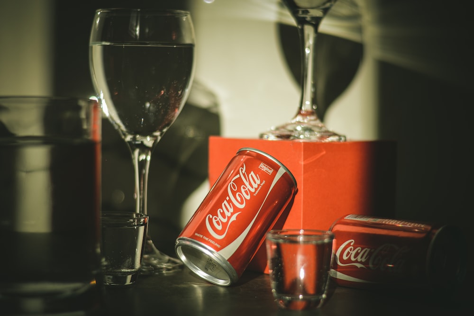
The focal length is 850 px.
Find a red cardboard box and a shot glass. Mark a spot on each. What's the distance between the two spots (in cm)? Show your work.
Red cardboard box: pixel (322, 179), depth ≈ 66.5 cm
Shot glass: pixel (299, 267), depth ≈ 57.7 cm
Offset in the image plane ≈ 6.3 cm
Depth offset = 66.5 − 57.7 = 8.8 cm
Distance = √(offset in the image plane² + depth offset²) = √(6.3² + 8.8²) = 10.8 cm
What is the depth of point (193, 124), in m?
0.81
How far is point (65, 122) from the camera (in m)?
0.55
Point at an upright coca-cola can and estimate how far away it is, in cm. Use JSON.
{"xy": [235, 217], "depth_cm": 62.7}
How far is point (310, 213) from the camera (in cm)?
66.0
